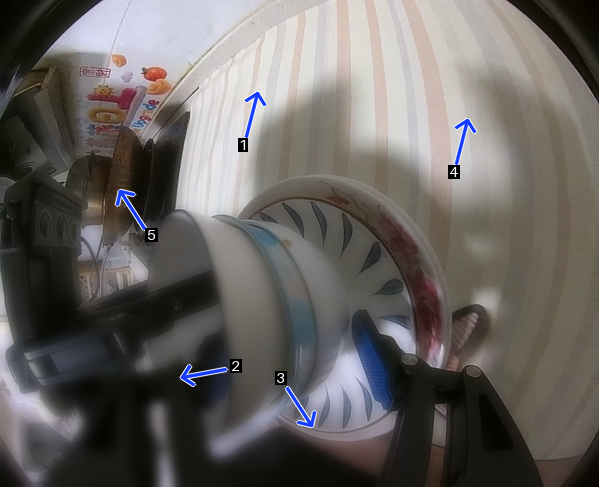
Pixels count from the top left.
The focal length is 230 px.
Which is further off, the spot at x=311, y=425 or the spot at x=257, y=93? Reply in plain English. Seen from the camera, of the spot at x=311, y=425 and the spot at x=257, y=93 the further one is the spot at x=257, y=93.
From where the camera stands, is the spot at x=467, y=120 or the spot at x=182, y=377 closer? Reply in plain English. Looking at the spot at x=467, y=120 and the spot at x=182, y=377, the camera sits closer to the spot at x=182, y=377.
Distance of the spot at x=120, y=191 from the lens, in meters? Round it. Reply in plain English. The spot at x=120, y=191 has a depth from the camera of 0.37 m.
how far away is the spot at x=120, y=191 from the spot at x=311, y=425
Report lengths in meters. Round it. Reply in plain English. Between the spot at x=311, y=425 and the spot at x=120, y=191, the distance is 0.53 m.
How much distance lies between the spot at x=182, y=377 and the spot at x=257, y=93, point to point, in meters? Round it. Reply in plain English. The spot at x=257, y=93 lies at a distance from the spot at x=182, y=377 of about 0.34 m.
